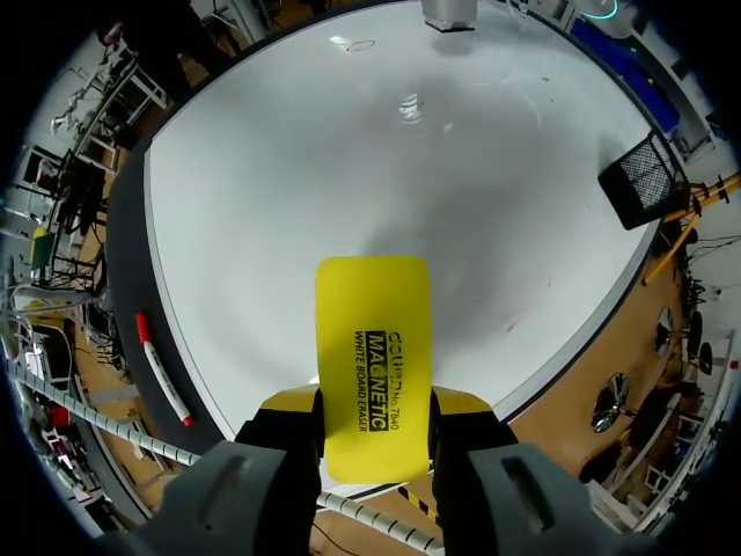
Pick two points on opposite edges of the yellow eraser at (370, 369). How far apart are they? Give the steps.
Actual size ≈ 4.4 cm
Edge pixels: (318, 369), (431, 369)
Apparent size = 431 − 318 = 113 px
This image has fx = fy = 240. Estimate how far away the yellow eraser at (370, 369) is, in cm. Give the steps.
Distance = focal length × actual size ÷ apparent size = 240 × 4.4 ÷ 113 = 9.3 cm
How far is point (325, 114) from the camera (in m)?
0.20
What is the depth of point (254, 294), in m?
0.19
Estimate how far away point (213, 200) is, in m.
0.20
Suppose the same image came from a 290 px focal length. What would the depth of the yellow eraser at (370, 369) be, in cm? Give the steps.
Distance = focal length × actual size ÷ apparent size = 290 × 4.4 ÷ 113 = 11.3 cm
